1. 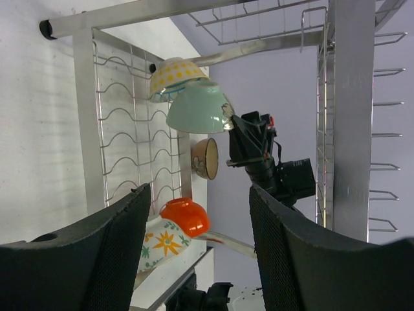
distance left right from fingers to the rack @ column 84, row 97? 14.2 centimetres to the left.
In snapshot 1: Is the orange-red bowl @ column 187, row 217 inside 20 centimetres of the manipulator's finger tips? No.
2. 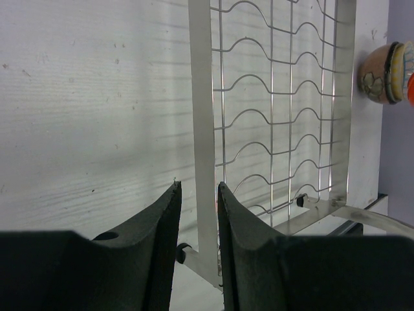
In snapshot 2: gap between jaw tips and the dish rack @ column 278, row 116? About 28.6 centimetres.
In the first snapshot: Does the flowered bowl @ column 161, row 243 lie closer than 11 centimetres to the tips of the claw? No.
